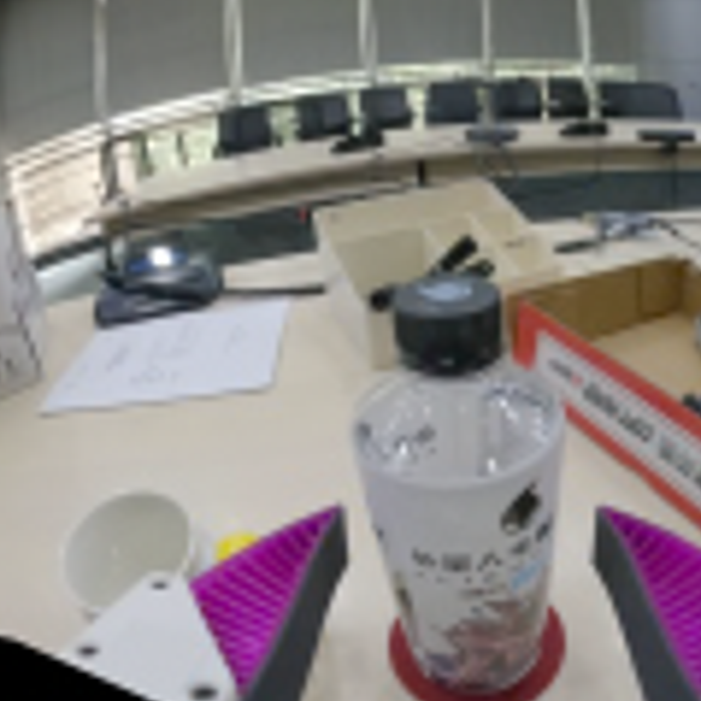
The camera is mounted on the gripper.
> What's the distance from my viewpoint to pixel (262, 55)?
That's 441.4 centimetres.
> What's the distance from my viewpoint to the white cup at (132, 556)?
That's 25.0 centimetres.
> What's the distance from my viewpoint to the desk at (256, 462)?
That's 39.0 centimetres.
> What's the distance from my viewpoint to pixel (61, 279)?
That's 406.4 centimetres.
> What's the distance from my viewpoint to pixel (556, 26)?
That's 471.9 centimetres.
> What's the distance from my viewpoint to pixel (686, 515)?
That's 25.6 centimetres.
